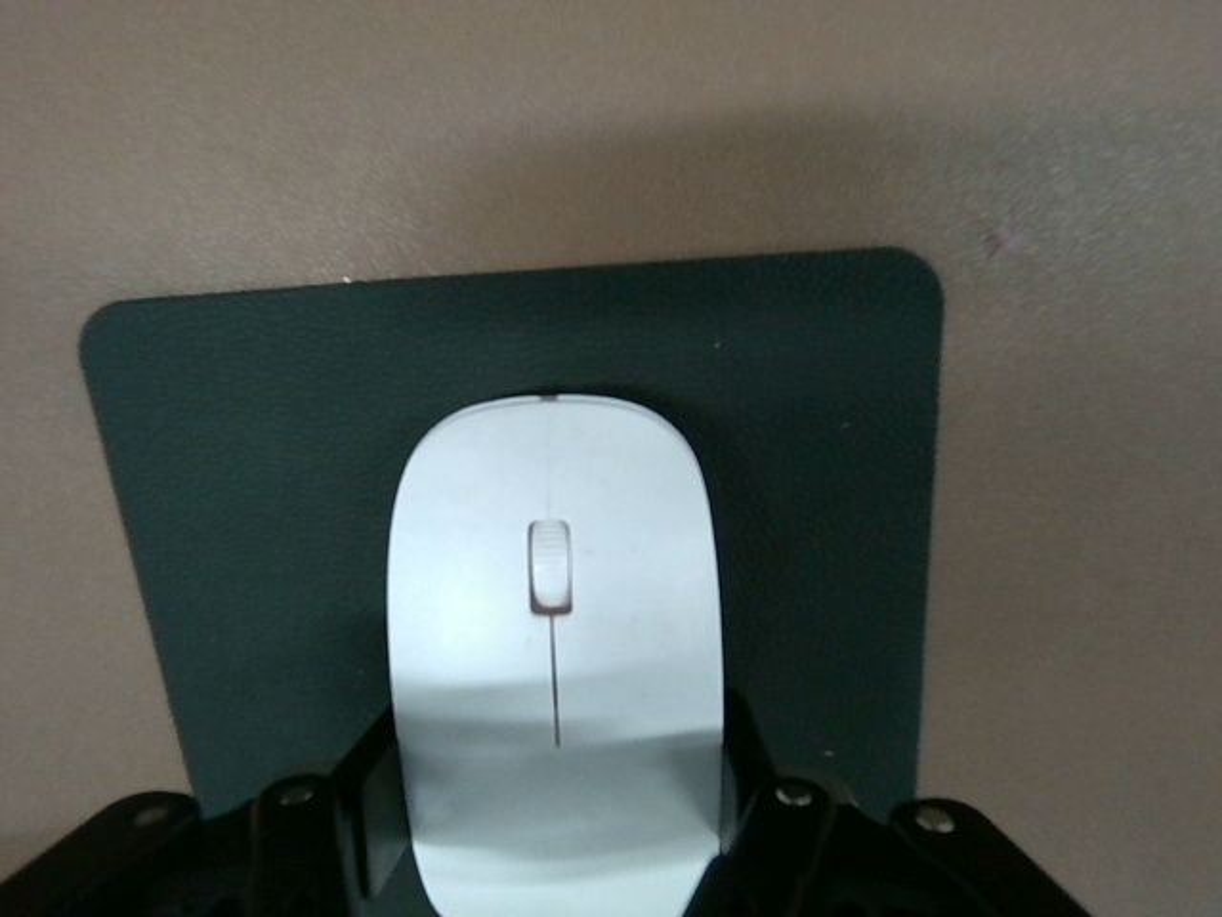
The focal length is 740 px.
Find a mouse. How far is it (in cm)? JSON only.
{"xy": [554, 600], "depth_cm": 13.3}
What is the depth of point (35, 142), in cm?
13.3
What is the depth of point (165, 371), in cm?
14.4
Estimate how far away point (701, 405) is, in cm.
14.6
